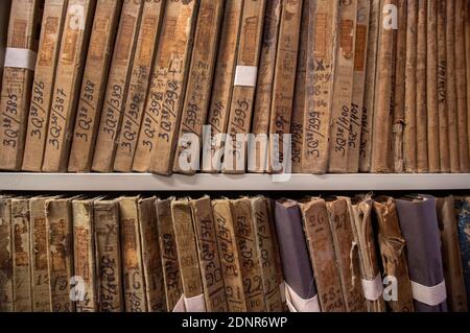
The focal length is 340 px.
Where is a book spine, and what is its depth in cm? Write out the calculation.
Location: (61, 254)
Edge pixels: (59, 199), (63, 311)
Size in pixels = sqrt((63 - 59)**2 + (311 - 199)**2) = 112 px
Actual size ~ 24.7 cm
Distance from the camera = focal length * actual size / size in pixels = 340 * 24.7 / 112 = 75.0 cm
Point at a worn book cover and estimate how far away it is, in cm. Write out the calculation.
Location: (40, 256)
Edge pixels: (38, 197), (42, 311)
Size in pixels = sqrt((42 - 38)**2 + (311 - 197)**2) = 114 px
Actual size ~ 25.3 cm
Distance from the camera = focal length * actual size / size in pixels = 340 * 25.3 / 114 = 75.5 cm
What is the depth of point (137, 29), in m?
0.767
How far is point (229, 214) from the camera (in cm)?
75.8
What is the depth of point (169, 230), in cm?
76.7
